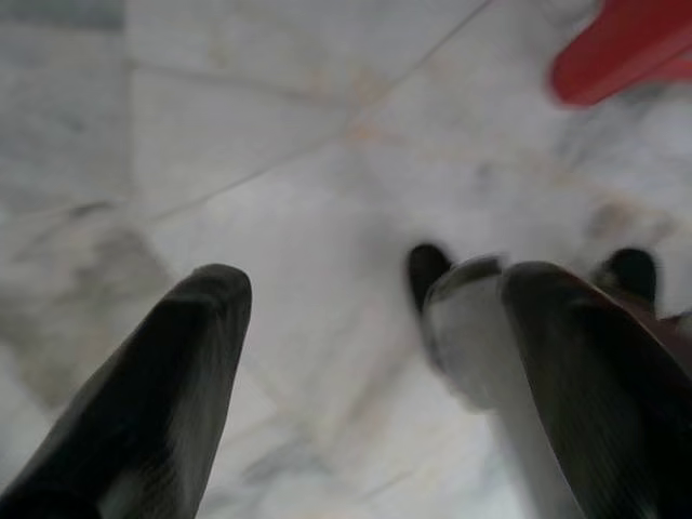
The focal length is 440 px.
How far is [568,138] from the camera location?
1.968ft

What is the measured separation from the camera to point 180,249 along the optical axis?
64.3 cm

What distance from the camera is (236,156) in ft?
2.056

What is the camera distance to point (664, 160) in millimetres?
595

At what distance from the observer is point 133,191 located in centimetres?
64.5

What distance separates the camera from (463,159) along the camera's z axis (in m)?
0.610

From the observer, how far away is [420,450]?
646 mm

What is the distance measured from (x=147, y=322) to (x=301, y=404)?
61.2 centimetres

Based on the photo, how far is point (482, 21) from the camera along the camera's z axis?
593mm

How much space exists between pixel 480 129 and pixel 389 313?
286 mm

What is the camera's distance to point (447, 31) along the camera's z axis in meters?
0.597

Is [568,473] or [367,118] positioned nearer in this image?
[568,473]

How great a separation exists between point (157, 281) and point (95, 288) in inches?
4.09

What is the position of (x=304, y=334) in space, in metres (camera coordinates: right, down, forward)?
(-0.067, 0.108, 0.641)

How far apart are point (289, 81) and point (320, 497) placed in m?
0.613

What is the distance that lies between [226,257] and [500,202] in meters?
0.397

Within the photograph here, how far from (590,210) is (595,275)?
0.298ft

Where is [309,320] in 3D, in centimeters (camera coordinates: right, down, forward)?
(-5.9, 8.7, 63.9)

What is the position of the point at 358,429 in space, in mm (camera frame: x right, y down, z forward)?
(12, 250, 649)

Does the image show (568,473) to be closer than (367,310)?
Yes
